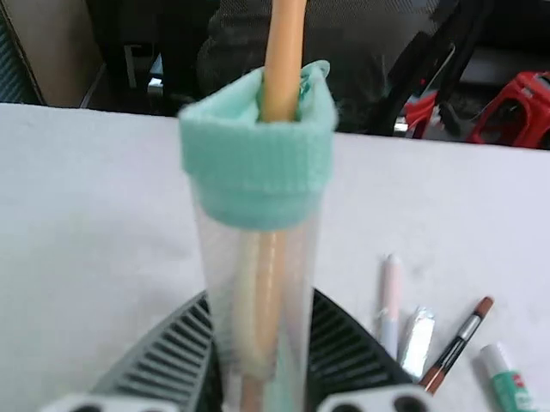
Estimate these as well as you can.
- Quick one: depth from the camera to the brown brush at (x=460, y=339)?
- about 0.294 m
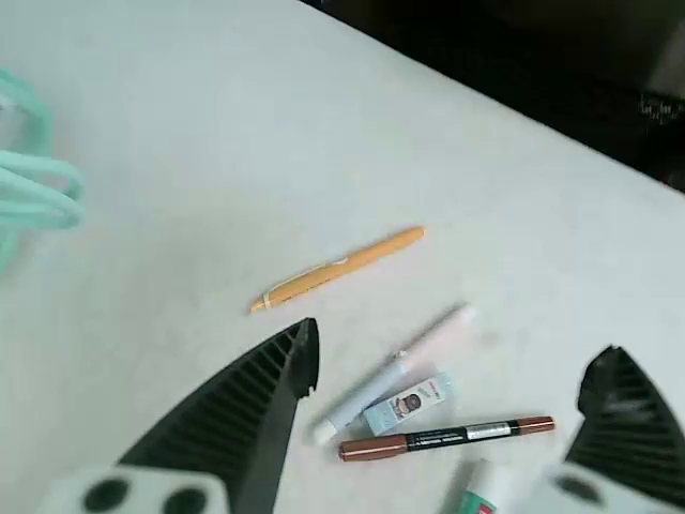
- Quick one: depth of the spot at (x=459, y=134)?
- about 0.399 m
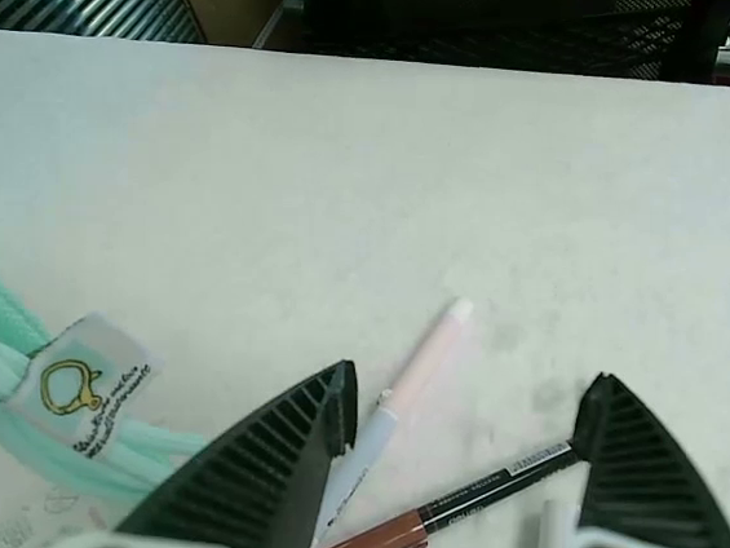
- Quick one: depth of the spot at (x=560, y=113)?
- about 0.366 m
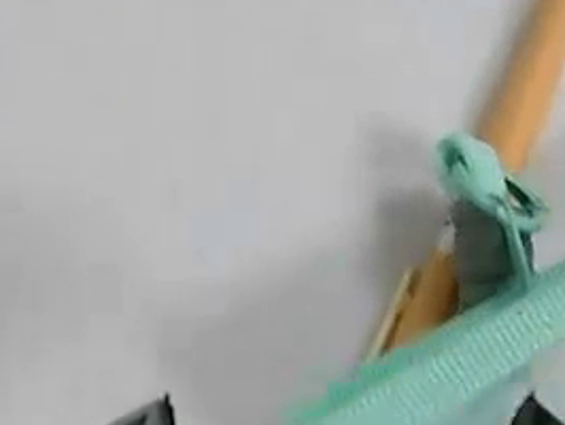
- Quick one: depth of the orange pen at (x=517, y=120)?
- about 0.226 m
